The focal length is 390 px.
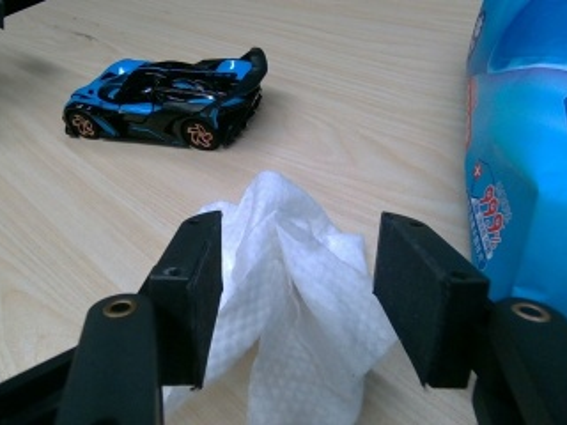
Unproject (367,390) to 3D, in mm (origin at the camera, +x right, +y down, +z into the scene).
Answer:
(28, 60, 132)

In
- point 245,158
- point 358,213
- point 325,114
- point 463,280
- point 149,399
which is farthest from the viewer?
point 325,114

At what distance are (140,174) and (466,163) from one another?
0.568ft

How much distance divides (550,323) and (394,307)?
31 mm

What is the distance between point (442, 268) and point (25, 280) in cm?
18.8

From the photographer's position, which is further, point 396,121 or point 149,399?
point 396,121

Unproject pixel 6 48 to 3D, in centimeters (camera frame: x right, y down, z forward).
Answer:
(-30.3, -17.9, 40.1)

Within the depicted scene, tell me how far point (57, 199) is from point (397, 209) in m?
0.188

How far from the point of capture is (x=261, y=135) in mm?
236

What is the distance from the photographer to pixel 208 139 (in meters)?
0.225

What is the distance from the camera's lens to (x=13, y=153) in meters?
0.256

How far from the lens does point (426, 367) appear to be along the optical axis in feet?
0.242

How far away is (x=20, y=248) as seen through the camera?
19.3cm

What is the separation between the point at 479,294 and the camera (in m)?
0.068

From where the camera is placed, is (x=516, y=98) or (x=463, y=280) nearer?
(x=463, y=280)

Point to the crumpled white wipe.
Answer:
(295,293)

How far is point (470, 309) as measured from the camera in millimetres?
69

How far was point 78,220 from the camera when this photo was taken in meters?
0.203
